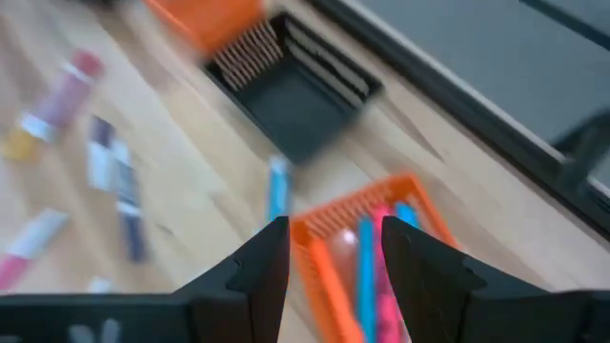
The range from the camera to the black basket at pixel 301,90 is 35.5 cm.
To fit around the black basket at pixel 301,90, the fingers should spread 14.3 cm.
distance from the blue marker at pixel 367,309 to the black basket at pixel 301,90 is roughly 23.7 cm
